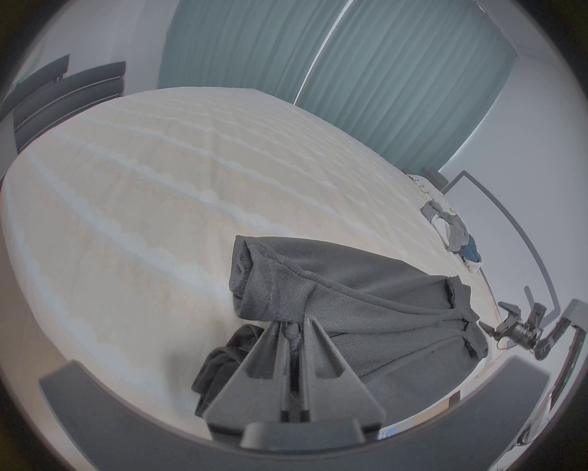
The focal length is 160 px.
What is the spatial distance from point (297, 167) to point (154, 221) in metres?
0.23

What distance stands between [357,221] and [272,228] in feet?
0.49

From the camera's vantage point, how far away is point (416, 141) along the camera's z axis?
4.023 feet

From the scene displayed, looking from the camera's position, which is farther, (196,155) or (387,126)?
(387,126)

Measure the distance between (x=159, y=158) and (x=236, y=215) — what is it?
0.13 meters

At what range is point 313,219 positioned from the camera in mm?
196

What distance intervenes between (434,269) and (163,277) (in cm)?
45.8

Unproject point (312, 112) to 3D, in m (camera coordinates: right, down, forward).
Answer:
(0.178, -1.147, 1.253)

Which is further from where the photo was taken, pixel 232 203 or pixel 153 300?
pixel 232 203

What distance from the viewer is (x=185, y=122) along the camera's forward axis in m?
0.22

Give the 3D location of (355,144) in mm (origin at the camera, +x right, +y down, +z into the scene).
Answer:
(365, -539, 822)

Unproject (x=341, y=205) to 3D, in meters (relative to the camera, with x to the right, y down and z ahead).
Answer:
(0.077, -0.048, 0.248)

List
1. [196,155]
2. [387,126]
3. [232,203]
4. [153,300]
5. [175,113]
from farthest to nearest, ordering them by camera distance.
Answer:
[387,126], [175,113], [196,155], [232,203], [153,300]

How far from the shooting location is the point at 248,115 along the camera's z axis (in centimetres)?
36.9

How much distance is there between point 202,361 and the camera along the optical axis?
0.230 ft

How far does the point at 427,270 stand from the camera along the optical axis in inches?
10.40

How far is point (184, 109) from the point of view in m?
0.26

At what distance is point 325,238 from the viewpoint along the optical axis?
184 millimetres

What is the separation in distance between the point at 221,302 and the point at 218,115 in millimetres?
398

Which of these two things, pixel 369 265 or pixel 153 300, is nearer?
pixel 153 300

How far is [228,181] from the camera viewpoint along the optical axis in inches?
6.81

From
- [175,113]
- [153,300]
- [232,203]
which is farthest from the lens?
[175,113]

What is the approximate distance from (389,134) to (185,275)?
1.85m
